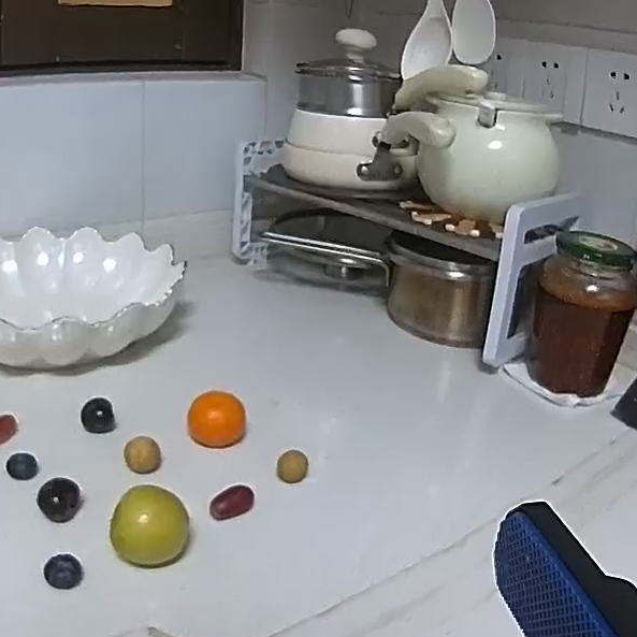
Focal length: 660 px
**Trimming the picture strip by strip from its top, does the orange fruit at x=218, y=416 survive longer than the green lime-like fruit at x=147, y=527?
Options: no | yes**
no

**In an unaltered print of this photo, which half, left or right, should you tell a friend to check for the green lime-like fruit at x=147, y=527?
Options: right | left**
left

**If the image is split into two equal columns numbered 0 and 1 from the left, which holds the green lime-like fruit at x=147, y=527, column 0 or column 1?
Options: column 1 | column 0**
column 0

